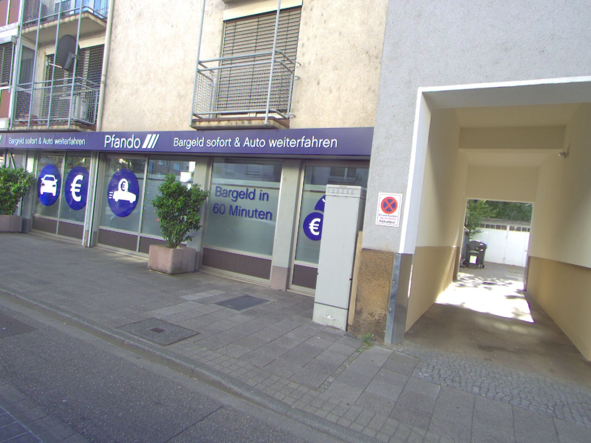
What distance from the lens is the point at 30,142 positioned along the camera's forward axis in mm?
10378

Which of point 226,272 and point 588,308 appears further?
point 226,272

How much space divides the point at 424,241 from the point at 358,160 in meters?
1.68

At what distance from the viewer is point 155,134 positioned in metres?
8.03

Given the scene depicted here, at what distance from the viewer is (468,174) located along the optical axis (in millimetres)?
13445

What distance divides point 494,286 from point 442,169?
326 inches

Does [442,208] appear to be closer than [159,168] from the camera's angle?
Yes

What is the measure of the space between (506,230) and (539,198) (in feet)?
53.2

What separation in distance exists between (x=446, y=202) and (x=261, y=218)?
416cm

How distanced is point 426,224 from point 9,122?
11932 millimetres

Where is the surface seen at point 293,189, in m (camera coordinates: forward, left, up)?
(6.90, 0.04, 0.58)

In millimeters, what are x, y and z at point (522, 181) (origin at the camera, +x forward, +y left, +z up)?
(12810, -7927, 1325)

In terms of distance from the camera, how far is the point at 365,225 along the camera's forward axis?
16.6ft

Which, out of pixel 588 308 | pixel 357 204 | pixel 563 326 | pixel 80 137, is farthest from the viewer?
pixel 80 137

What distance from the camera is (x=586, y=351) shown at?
5.15m

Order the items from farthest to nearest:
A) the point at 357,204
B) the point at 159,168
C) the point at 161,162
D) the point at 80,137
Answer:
the point at 159,168 > the point at 161,162 > the point at 80,137 > the point at 357,204

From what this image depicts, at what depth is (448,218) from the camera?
8.93 meters

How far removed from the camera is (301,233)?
23.0 ft

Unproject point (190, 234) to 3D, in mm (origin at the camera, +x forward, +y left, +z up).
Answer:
(8017, 2331, -286)

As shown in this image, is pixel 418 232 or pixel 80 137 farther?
pixel 80 137

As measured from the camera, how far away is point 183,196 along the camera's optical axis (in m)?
7.33

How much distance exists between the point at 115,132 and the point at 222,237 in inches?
164

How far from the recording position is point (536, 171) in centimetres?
1265
